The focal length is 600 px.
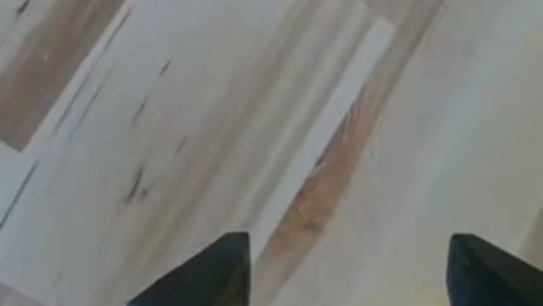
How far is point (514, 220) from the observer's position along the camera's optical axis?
0.797 feet

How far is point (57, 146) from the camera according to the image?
0.211 m

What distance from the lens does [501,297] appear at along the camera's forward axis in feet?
0.271

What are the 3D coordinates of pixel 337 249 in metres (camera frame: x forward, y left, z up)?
(0.227, -0.026, -0.037)

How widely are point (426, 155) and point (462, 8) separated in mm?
62

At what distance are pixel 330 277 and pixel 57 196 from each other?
10.3 cm

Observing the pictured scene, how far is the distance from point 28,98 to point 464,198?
0.550ft

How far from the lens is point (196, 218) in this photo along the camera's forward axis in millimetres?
217

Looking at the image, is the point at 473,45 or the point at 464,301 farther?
the point at 473,45

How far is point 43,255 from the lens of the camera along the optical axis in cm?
21.0

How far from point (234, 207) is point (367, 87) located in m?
0.068

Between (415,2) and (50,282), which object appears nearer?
(50,282)

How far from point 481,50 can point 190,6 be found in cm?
11.7

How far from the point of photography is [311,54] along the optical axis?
0.224m

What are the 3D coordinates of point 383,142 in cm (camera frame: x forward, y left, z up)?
(23.0, -4.4, 0.4)

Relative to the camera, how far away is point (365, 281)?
23.0 centimetres

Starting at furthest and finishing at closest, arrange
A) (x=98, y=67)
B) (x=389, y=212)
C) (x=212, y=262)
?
(x=389, y=212), (x=98, y=67), (x=212, y=262)

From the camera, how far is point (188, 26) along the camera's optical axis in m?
0.215

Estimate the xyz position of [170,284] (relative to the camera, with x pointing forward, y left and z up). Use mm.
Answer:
(83, 14, -18)

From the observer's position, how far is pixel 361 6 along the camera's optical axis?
0.748 feet

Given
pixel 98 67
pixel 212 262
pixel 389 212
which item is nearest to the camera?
pixel 212 262

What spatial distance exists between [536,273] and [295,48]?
152mm

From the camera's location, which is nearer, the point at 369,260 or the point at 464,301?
the point at 464,301
